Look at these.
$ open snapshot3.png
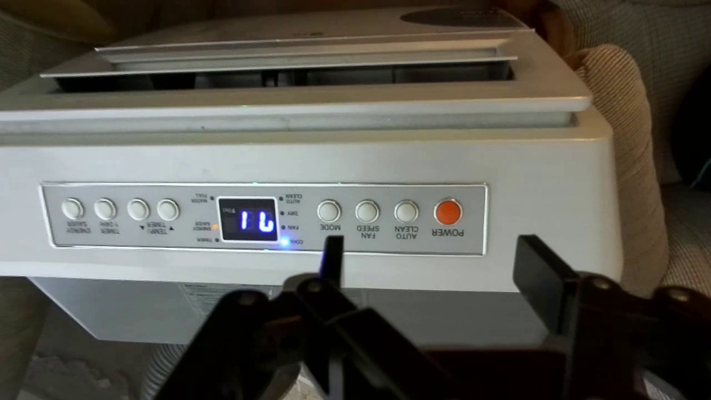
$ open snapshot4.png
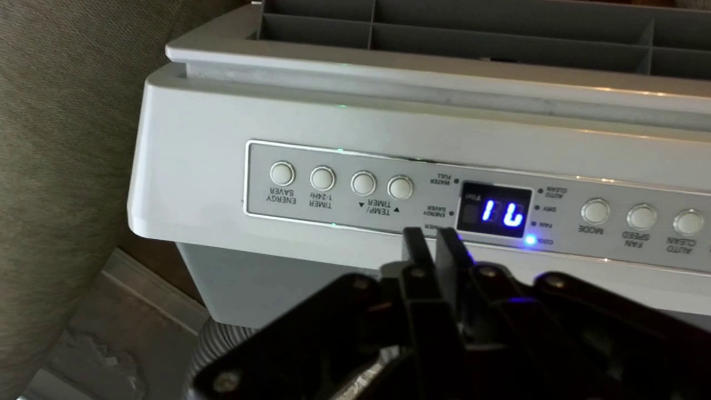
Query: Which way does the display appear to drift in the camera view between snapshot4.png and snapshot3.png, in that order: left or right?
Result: left
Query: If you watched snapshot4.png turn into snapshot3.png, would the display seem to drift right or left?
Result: left
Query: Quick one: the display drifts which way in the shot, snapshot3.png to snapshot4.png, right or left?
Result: right
